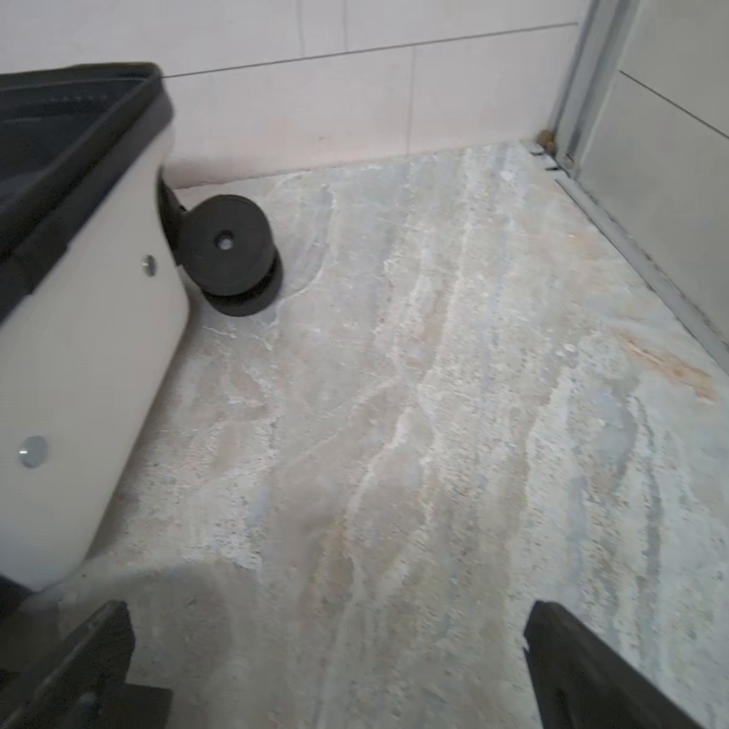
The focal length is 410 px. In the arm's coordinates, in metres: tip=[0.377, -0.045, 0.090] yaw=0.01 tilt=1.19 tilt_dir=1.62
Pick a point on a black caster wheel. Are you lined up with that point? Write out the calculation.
Black caster wheel: at (225, 251)
Where the gripper would land if lowered vertically: (351, 668)
Offset right in the image ≈ -0.066 m
Offset up in the image ≈ 0.184 m
Image right, in the arm's axes = (cos(yaw), sin(yaw)) = (cos(0.01), sin(0.01)) = (1.000, 0.010)
Image up, in the arm's axes = (-sin(yaw), cos(yaw)) = (-0.010, 1.000)
Move = offset right × image right + offset up × image up = -0.066 × (1.000, 0.010) + 0.184 × (-0.010, 1.000) = (-0.068, 0.183) m
Goal = tip + move = (0.377, -0.045) + (-0.068, 0.183) = (0.309, 0.138) m
Length of the move = √((-0.068)² + 0.183²) = 0.195 m
Lined up (within 0.02 m)? 0.195 ≥ 0.02, so no
